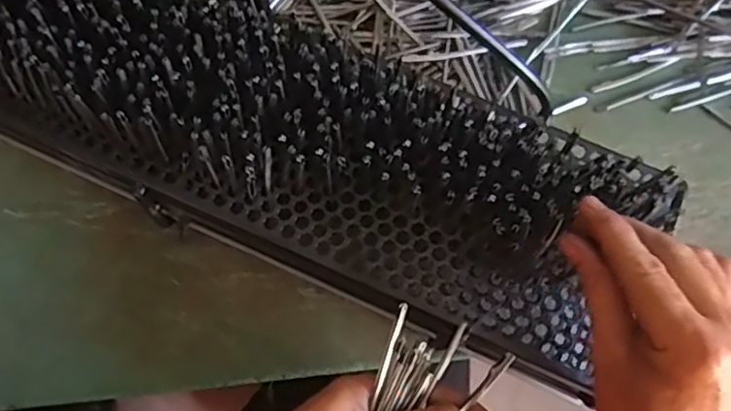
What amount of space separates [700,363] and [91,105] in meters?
0.335

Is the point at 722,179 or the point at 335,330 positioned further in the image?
the point at 722,179

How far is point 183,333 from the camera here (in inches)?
17.05

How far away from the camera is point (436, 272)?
14.54 inches

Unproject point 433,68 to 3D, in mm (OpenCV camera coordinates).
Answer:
(51, -108, 498)

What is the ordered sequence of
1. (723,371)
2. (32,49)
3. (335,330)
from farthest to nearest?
(335,330) > (32,49) > (723,371)

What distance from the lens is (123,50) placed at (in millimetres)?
362

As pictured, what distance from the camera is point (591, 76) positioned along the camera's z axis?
0.511 meters

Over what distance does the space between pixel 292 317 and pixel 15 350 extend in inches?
7.89

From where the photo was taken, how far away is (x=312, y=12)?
1.692 ft

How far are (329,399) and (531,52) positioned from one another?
1.077ft

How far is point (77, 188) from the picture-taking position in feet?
1.524

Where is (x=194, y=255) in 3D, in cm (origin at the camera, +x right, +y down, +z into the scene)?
(-12.9, 3.8, 45.5)

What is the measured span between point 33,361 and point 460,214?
1.037 feet

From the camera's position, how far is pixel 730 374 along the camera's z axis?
10.35 inches

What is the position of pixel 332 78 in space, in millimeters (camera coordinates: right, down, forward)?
(-21, -74, 362)

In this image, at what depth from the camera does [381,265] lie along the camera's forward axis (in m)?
0.369

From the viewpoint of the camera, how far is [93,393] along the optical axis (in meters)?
0.423

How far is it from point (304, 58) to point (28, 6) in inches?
6.88

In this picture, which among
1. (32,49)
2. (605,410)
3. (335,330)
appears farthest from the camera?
(335,330)

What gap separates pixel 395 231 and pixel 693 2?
335 mm

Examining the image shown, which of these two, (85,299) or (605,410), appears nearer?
(605,410)

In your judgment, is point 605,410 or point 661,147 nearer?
point 605,410
